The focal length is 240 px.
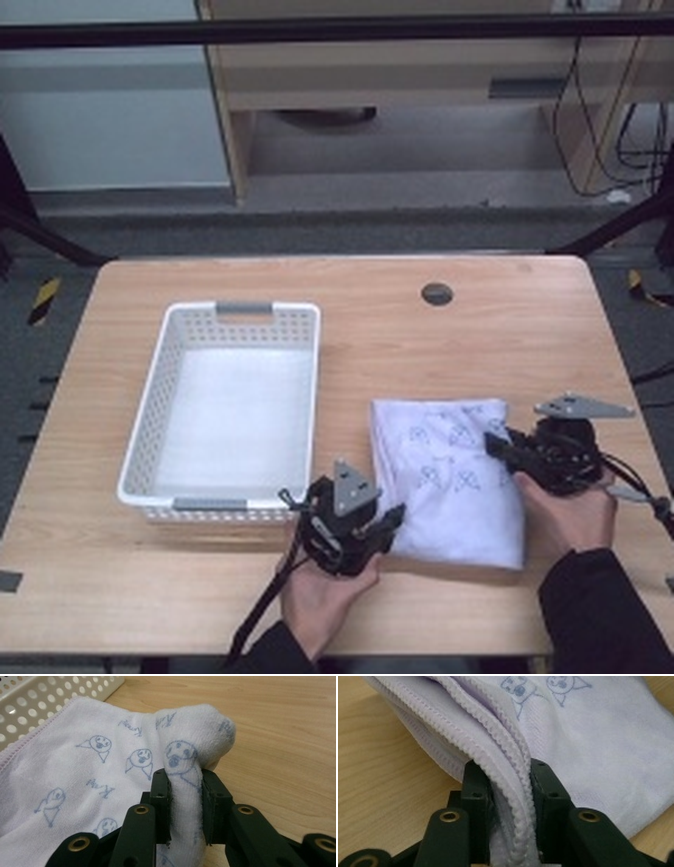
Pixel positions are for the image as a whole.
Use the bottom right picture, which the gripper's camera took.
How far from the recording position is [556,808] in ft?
0.262

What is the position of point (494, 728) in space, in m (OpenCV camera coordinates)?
(-0.005, -0.017, 0.094)

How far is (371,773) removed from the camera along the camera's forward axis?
0.483 ft

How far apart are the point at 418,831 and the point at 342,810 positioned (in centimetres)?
4.5

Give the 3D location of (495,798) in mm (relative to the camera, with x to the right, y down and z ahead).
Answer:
(-4, 10, 90)

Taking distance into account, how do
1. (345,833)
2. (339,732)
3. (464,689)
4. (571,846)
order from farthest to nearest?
(339,732) > (345,833) > (464,689) > (571,846)

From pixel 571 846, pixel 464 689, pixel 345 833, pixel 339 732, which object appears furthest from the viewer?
pixel 339 732

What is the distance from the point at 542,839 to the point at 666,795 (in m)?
0.107

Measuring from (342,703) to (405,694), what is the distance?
0.122m

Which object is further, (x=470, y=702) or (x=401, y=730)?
(x=401, y=730)

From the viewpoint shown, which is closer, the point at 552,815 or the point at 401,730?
the point at 552,815

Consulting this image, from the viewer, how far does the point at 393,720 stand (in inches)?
6.84

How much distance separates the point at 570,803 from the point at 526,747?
3.1 cm

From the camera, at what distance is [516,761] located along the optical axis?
3.66 inches

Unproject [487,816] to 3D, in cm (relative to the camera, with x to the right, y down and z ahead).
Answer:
(-0.6, 1.5, 8.1)

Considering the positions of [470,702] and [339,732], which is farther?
[339,732]

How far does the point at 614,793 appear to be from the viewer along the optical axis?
13.8 cm

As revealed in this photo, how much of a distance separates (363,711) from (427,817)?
0.100 metres

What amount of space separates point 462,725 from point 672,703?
0.264 metres

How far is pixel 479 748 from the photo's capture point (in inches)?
3.38

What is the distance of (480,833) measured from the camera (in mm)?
78

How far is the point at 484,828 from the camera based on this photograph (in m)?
0.077

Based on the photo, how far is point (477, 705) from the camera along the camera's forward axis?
95mm
